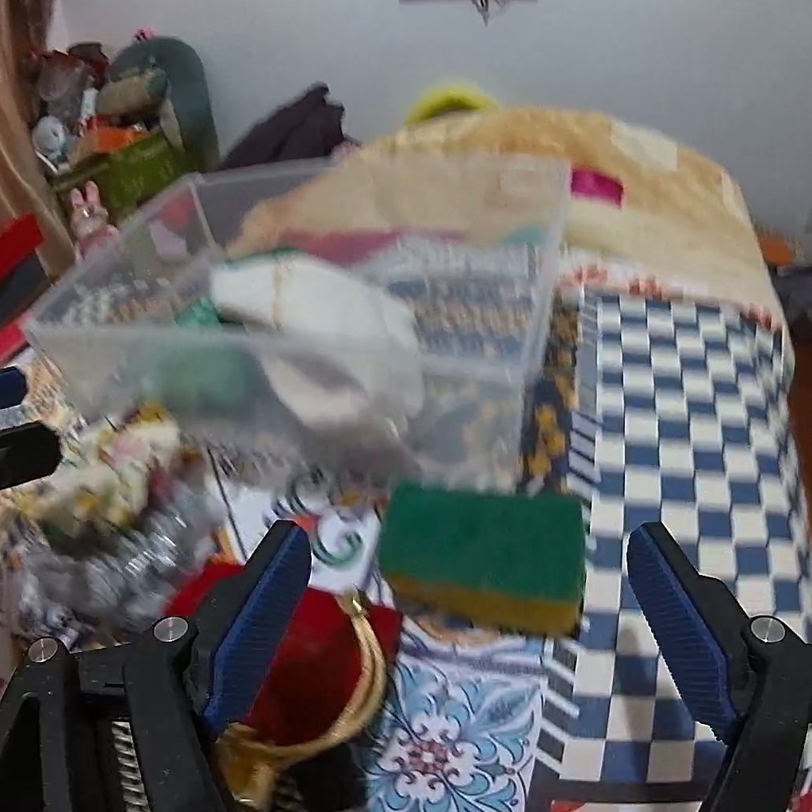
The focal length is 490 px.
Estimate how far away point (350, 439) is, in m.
0.175
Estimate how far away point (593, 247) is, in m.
0.526
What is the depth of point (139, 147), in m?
1.179
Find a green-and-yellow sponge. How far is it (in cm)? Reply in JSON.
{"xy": [503, 561], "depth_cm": 13.9}
